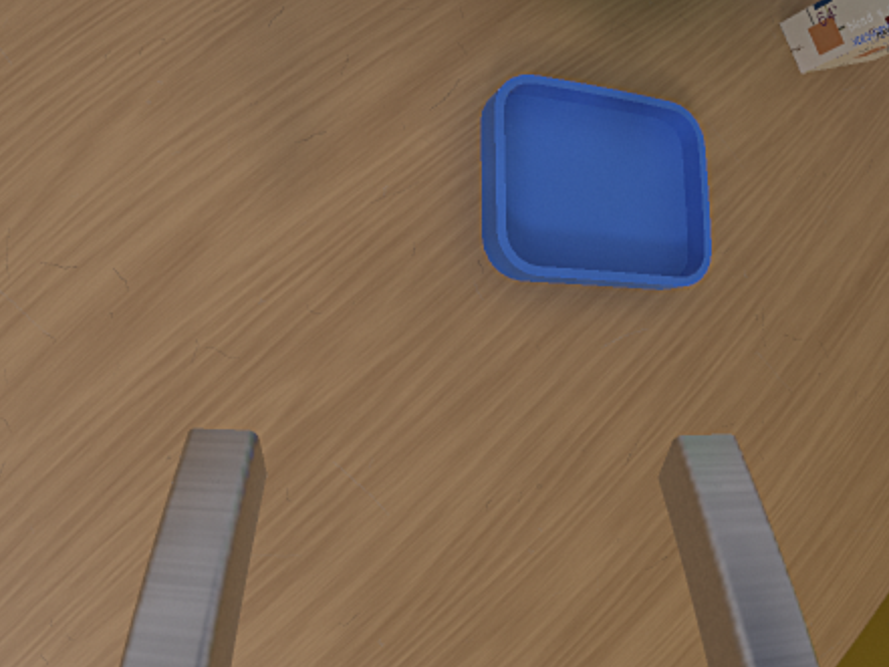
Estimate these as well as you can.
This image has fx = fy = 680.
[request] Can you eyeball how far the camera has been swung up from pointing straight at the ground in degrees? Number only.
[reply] 17
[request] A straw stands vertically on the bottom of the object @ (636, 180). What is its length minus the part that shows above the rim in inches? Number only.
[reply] 0.4
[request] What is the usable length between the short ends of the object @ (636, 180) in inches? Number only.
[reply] 2.6
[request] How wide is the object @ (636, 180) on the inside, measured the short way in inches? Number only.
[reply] 2.1
